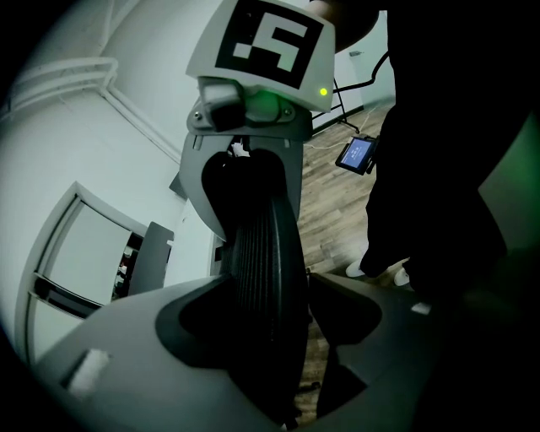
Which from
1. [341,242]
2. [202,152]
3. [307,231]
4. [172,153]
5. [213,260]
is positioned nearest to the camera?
[202,152]

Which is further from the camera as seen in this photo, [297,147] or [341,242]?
[341,242]

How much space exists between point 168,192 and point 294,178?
163.4cm

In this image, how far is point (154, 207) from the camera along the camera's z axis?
3.332ft

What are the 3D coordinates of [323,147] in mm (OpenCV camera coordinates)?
(812, -997, 1701)

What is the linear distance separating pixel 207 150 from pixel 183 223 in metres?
1.217

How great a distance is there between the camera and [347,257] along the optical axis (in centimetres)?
90.8

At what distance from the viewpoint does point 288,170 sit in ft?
0.414

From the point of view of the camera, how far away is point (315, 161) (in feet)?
5.437

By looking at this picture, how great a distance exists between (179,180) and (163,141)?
0.764 metres

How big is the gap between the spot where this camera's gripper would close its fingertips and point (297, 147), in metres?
0.124

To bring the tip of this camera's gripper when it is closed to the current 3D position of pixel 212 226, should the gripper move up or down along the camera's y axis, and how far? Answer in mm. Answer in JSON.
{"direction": "up", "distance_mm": 40}

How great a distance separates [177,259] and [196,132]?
1.033 meters

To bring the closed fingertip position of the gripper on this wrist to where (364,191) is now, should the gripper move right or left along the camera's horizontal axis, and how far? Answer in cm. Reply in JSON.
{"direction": "right", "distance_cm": 92.3}

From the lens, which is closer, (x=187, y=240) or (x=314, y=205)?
(x=187, y=240)

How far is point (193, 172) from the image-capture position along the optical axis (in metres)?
0.112

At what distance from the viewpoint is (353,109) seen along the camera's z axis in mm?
1605

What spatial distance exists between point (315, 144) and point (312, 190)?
3.108 feet

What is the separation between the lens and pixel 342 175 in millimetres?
1300

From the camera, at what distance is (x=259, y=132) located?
11.0 centimetres

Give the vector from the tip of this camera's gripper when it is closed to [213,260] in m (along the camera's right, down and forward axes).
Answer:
(-0.320, 0.207, 0.539)

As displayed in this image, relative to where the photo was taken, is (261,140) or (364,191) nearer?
(261,140)

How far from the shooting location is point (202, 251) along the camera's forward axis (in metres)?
0.680

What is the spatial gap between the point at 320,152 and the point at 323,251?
141.7 centimetres

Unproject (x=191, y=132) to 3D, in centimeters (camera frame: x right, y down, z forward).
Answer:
(-7.8, -8.1, 10.2)

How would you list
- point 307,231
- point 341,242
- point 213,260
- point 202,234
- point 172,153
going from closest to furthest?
1. point 213,260
2. point 202,234
3. point 341,242
4. point 307,231
5. point 172,153

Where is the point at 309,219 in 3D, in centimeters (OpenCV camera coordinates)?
(41.1, 6.5, 127.8)
